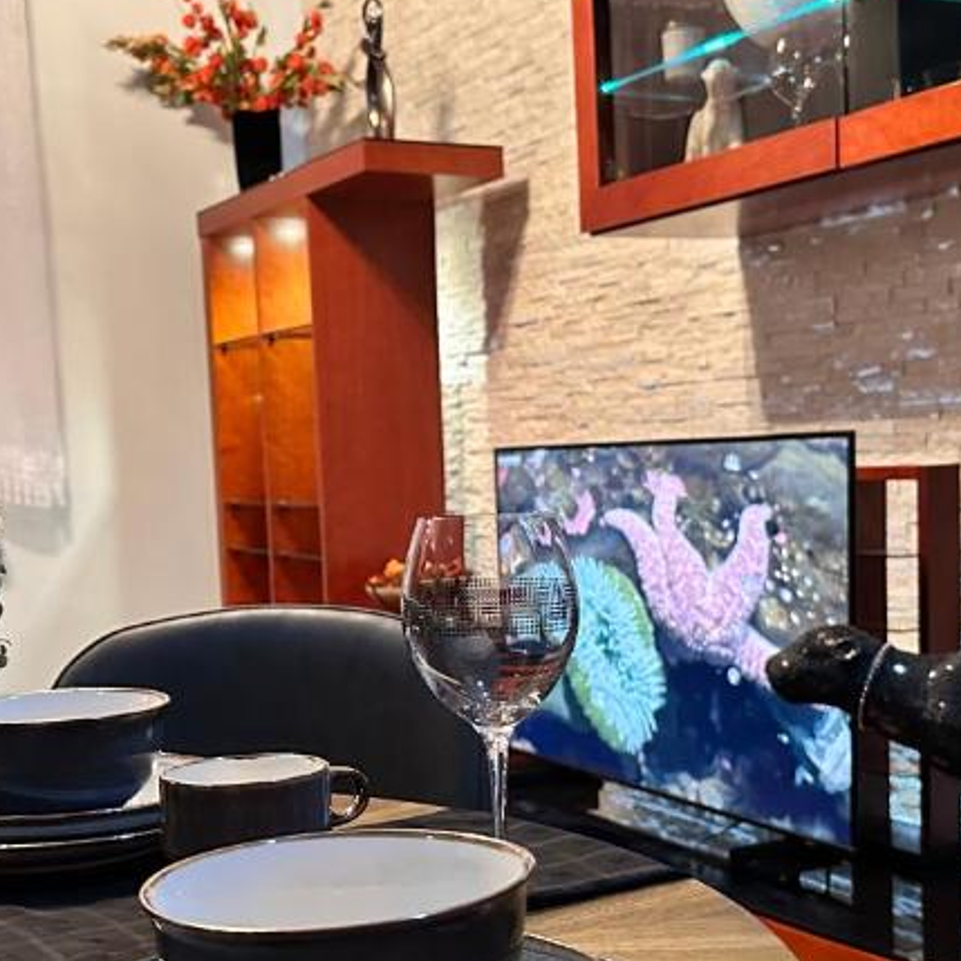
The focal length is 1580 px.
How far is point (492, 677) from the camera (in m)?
0.986
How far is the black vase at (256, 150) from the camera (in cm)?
461.3
